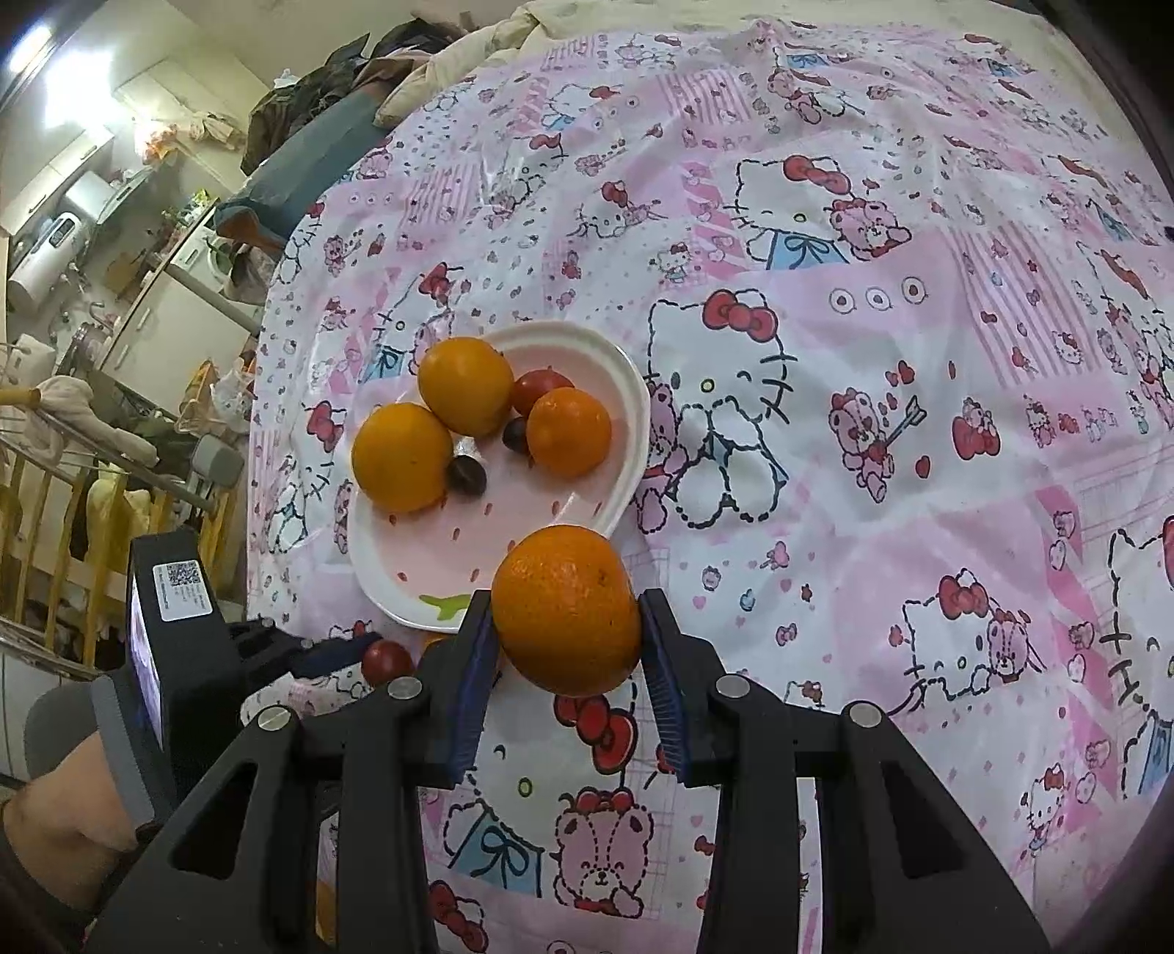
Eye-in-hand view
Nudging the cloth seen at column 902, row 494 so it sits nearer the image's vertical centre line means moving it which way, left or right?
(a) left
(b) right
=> (a)
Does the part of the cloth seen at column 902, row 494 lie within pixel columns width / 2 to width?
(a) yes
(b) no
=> (a)
